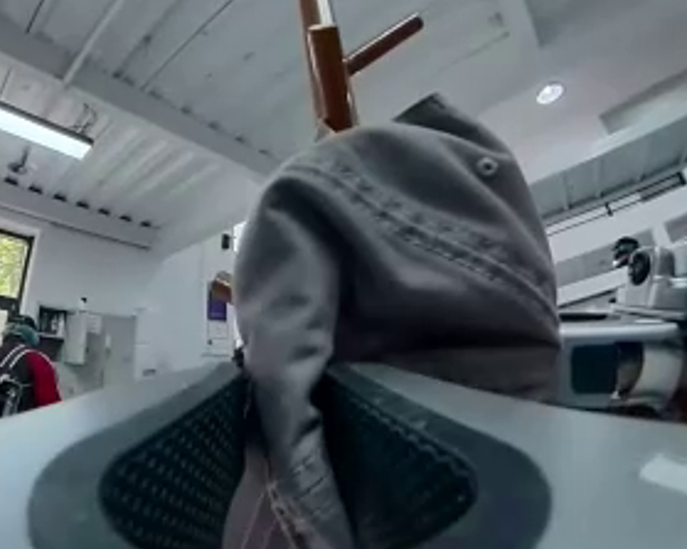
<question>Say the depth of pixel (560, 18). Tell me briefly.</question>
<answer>Close to 170 cm.</answer>
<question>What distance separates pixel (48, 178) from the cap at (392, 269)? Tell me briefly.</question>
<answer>roughly 376 cm</answer>
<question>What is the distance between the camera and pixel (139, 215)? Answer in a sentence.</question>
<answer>It's about 356 cm away.</answer>
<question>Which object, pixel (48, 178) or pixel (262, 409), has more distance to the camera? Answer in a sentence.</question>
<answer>Pixel (48, 178) is more distant.</answer>
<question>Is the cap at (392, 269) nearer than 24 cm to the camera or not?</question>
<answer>Yes.</answer>
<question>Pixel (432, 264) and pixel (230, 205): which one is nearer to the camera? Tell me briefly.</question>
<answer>Looks like pixel (432, 264).</answer>
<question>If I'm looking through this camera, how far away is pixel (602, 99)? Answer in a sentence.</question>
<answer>Pixel (602, 99) sits about 216 cm away.</answer>
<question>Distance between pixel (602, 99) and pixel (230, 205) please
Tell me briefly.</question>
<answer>Straight line: 303 cm.</answer>
